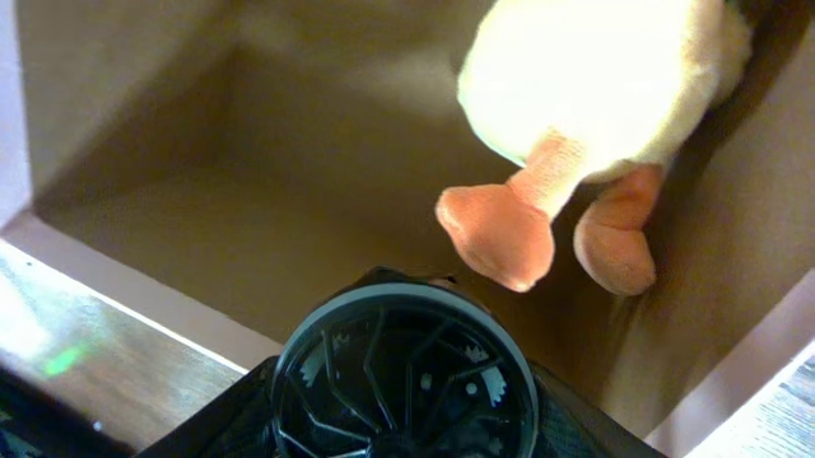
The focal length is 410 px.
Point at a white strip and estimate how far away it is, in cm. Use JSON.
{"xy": [171, 312], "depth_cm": 11.7}
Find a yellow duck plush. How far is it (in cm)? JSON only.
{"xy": [595, 76], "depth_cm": 10.2}
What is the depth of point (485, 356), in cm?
7.6
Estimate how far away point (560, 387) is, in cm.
7.6
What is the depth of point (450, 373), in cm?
7.6
